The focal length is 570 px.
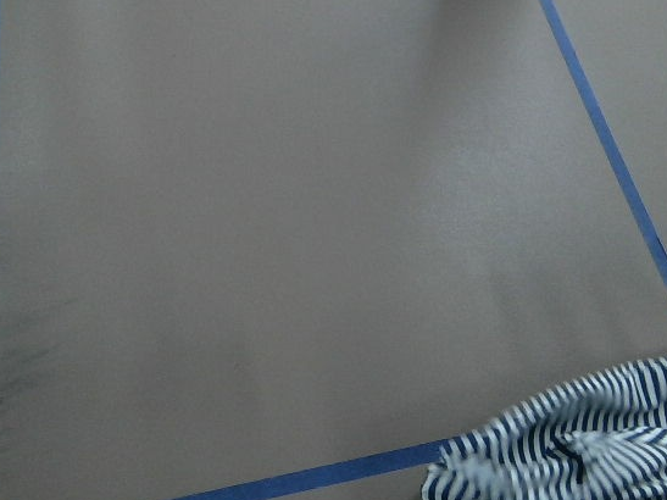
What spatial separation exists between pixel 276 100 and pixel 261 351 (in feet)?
0.559

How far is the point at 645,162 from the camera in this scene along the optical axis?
372 mm

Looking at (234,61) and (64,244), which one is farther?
(234,61)

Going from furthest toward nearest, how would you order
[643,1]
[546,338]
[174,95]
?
[643,1], [174,95], [546,338]

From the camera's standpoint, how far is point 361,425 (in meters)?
0.307

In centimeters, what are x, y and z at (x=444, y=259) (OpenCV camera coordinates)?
(6.8, 0.6, 34.4)

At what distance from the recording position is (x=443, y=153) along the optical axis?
14.63 inches

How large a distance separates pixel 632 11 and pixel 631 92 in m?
0.076

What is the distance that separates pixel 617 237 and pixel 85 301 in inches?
12.73

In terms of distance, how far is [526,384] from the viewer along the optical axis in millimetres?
316

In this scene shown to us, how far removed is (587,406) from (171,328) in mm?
235

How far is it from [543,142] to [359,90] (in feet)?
0.424

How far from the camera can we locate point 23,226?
1.138 ft

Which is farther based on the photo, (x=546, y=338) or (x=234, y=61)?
(x=234, y=61)

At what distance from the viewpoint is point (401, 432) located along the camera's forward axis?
0.306 m

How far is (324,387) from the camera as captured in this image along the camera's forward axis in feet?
1.030

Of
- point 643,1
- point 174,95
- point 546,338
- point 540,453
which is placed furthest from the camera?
point 643,1

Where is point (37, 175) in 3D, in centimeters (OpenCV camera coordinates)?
(-18.5, -4.7, 36.0)

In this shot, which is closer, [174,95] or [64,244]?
[64,244]

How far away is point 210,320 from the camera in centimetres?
32.7

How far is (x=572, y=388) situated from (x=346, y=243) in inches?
6.01

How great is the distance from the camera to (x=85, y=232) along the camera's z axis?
13.63 inches

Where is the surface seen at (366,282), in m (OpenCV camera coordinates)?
(0.020, 0.019, 0.337)
